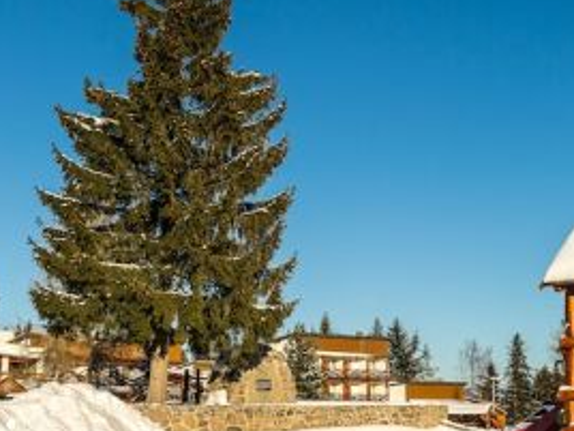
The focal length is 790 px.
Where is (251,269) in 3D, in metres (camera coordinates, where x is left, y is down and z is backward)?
(1.16, 1.86, -27.47)

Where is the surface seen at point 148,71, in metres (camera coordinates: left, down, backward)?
(4.72, -4.95, -29.24)

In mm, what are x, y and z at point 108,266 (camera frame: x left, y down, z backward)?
(5685, 1711, -26469)

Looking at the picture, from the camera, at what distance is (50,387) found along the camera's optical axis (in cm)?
1777

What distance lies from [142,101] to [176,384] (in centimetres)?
2068

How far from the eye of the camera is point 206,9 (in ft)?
101

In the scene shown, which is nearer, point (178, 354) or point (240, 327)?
point (240, 327)

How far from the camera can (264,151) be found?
29116mm

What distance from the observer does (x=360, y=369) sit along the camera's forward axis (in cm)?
7096

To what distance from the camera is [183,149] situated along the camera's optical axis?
28205 millimetres

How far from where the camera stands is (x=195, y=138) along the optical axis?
28.7m

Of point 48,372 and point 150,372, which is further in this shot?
point 48,372

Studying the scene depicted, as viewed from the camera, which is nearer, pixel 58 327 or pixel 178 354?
pixel 58 327

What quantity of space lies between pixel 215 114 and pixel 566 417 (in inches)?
848

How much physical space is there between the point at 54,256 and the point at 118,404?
973 cm

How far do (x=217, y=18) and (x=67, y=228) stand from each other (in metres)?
9.43

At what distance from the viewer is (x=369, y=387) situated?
65.0 m

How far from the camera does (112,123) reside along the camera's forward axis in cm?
2903

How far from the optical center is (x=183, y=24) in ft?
99.3

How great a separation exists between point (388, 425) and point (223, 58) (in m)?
16.5

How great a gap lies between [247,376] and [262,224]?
12667 mm
